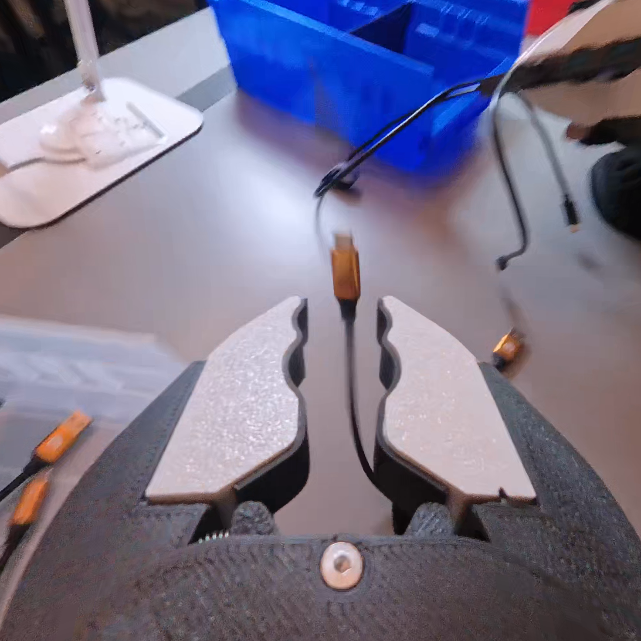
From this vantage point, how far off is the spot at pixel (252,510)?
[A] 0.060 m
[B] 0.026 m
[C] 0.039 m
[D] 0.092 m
A
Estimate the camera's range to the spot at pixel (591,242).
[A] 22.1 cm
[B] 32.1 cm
B
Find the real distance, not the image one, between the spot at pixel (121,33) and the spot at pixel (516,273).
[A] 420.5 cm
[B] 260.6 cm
B
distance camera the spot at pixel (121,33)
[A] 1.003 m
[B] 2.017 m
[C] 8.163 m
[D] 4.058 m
B
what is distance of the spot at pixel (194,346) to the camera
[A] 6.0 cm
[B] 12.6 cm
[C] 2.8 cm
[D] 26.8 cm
D
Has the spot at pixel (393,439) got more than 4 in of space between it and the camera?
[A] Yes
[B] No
B
